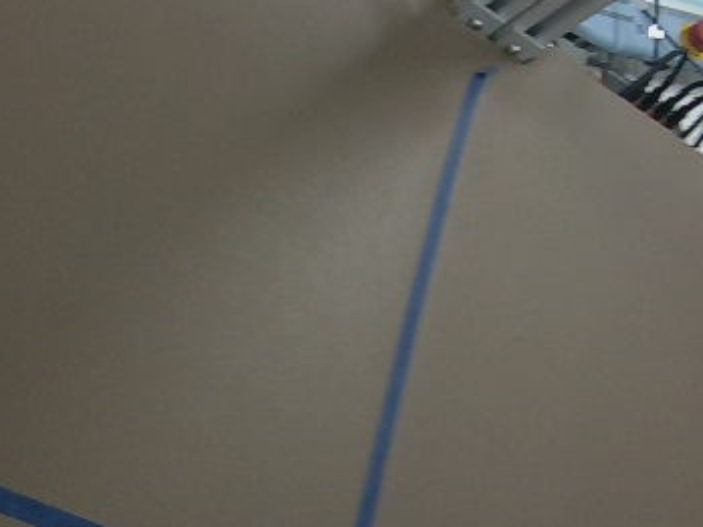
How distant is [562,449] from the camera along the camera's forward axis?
1.797 feet

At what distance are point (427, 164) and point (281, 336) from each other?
14.4cm

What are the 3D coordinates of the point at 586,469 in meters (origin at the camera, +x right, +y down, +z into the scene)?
(0.136, 0.119, 0.551)

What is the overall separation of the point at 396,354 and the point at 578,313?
0.13 metres

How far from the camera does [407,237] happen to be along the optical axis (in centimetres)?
53.9

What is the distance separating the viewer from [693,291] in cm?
62.9

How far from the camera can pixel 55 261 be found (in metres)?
0.45

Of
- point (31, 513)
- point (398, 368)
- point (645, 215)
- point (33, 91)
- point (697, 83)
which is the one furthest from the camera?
point (697, 83)

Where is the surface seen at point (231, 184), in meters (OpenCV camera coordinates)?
(-0.064, -0.042, 0.498)

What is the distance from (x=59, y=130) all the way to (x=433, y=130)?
0.725 feet

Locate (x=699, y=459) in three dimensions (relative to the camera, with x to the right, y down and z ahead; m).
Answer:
(0.216, 0.121, 0.592)

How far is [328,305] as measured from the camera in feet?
1.66

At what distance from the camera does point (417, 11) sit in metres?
0.59

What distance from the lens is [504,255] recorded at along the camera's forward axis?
0.57 metres

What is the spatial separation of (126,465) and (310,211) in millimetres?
165

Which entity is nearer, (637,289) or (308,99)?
(308,99)

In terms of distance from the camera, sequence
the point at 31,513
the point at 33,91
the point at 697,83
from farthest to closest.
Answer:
1. the point at 697,83
2. the point at 33,91
3. the point at 31,513

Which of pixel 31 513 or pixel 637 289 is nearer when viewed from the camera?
pixel 31 513

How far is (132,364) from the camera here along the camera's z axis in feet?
1.48

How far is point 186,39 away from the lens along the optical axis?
0.51 meters

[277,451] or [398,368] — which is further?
[398,368]

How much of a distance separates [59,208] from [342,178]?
0.16m

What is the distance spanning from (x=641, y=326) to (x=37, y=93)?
1.269 feet
